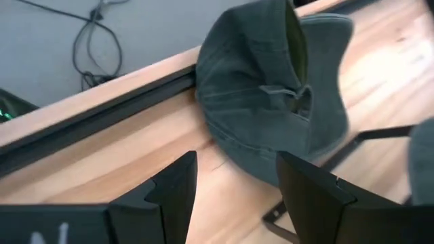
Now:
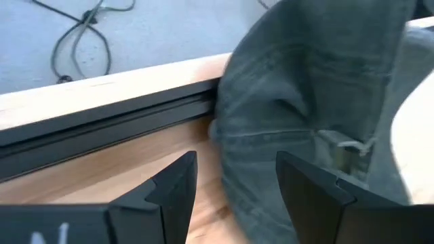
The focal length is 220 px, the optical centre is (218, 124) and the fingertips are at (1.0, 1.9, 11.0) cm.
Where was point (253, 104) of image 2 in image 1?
[215, 77]
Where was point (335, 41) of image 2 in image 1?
[254, 34]
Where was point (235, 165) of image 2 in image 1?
[212, 113]
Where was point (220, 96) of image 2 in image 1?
[197, 75]
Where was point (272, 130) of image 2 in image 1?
[235, 90]
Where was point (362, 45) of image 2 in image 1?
[266, 34]
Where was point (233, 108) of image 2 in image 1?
[205, 80]
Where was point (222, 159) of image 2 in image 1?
[205, 111]
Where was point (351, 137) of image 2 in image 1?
[285, 90]
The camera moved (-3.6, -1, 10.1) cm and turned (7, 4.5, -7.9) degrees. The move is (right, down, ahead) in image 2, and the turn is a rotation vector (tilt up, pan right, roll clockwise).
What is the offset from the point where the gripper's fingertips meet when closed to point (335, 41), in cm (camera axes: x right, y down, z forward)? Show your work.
Same point in image 1: (254, 34)
Lens distortion: small
Without the rotation = (254, 34) rotated by (-7, -4.5, 7.9) degrees = (245, 69)
Parallax in x = 245 - 335 = -90 px
Pixels from centre = 245 - 218 = 27 px
Depth = (focal length * move right - pixels from centre * move ahead) / parallax = (220 * (-3.6) - 27 * 10.1) / (-90) = (-792 - 272.7) / (-90) = -1064.7 / (-90) = 11.8 cm
Right of the camera = (x - centre x) * depth / focal length = (335 - 218) * 11.8 / 220 = 6.3 cm
Down from the camera = (y - centre y) * depth / focal length = (41 - 124) * 11.8 / 220 = -4.5 cm
From the fingertips = (right, down, depth) - fingertips = (6.3, -4.5, 11.8) - (1.0, 1.9, 11.0) = (5.3, -6.4, 0.8) cm
Between the fingers? no
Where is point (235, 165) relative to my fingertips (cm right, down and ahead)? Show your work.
Same point in image 1: (212, 113)
Lens distortion: small
Without the rotation = (212, 113) rotated by (-7, -4.5, 7.9) degrees = (194, 138)
Parallax in x = 194 - 235 = -41 px
Pixels from centre = 194 - 218 = -24 px
Depth = (focal length * move right - pixels from centre * move ahead) / parallax = (220 * (-3.6) - (-24) * 10.1) / (-41) = (-792 - (-242.4)) / (-41) = -549.6 / (-41) = 13.4 cm
Right of the camera = (x - centre x) * depth / focal length = (235 - 218) * 13.4 / 220 = 1.0 cm
Down from the camera = (y - centre y) * depth / focal length = (165 - 124) * 13.4 / 220 = 2.5 cm
From the fingertips = (right, down, depth) - fingertips = (1.0, 2.5, 13.4) - (1.0, 1.9, 11.0) = (0.0, 0.6, 2.4) cm
Between the fingers? no
